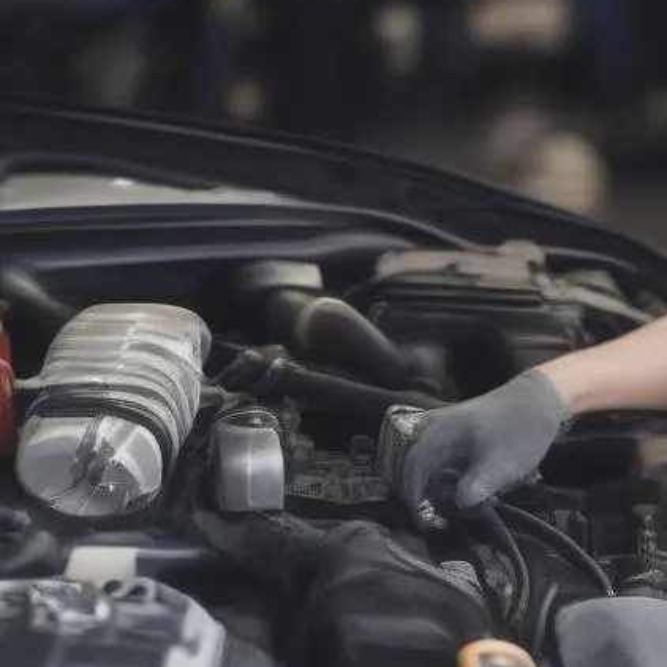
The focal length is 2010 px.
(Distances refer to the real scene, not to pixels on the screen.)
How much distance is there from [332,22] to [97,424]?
5.61 m

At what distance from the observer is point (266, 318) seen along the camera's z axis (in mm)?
1952

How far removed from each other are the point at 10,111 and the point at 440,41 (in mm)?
4966

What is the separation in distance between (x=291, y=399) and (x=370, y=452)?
9cm

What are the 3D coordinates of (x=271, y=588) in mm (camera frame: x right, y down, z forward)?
(-42, 174, 1386)

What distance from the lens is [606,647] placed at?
1.30 metres

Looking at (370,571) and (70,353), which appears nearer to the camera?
(370,571)

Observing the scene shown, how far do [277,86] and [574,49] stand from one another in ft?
4.69

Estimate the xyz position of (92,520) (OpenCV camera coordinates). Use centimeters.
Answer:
(-17, 13, 146)

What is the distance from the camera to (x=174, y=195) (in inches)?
83.2

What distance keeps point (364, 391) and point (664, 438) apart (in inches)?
13.3

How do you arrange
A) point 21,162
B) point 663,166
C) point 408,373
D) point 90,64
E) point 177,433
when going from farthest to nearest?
point 663,166
point 90,64
point 21,162
point 408,373
point 177,433

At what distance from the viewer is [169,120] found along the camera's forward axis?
2373mm

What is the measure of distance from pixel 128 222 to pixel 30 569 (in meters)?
0.72

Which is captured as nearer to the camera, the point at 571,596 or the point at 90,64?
the point at 571,596

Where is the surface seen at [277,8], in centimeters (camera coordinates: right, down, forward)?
(-19, -109, 674)

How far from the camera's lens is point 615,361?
5.87ft

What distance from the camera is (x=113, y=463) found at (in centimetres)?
145

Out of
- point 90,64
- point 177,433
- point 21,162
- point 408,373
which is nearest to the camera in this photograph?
point 177,433

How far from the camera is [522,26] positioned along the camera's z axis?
7.56 m

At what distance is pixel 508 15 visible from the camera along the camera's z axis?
749 centimetres

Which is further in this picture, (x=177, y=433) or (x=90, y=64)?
(x=90, y=64)

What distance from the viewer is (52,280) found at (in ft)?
6.34
